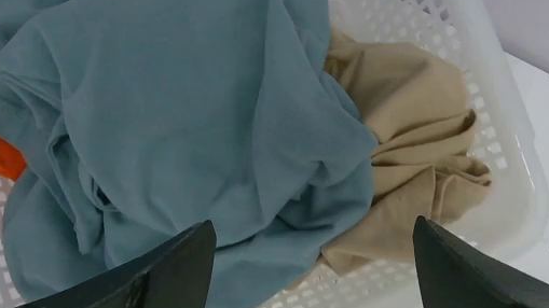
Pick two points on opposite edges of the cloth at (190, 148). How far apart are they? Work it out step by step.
True size ≈ 21.4 cm
Opposite edges: (9, 199), (353, 104)
Apparent size = √((353 - 9)² + (199 - 104)²) = 357 px
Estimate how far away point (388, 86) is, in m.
0.255
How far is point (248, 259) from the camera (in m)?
0.241
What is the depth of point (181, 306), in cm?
11.5
